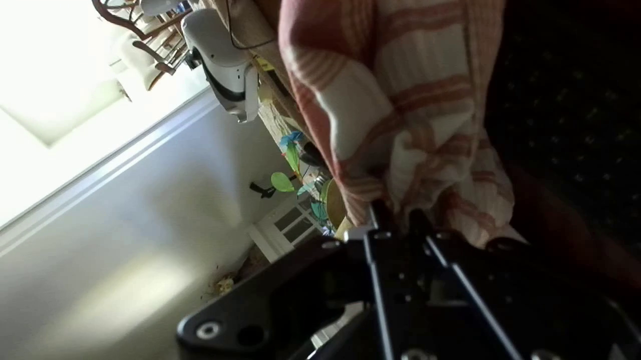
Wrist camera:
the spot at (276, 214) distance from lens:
2529 mm
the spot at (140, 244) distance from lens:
2100 mm
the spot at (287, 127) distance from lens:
812 mm
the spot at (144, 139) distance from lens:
1805 mm
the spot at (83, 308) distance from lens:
2116 mm
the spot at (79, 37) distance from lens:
4393 mm
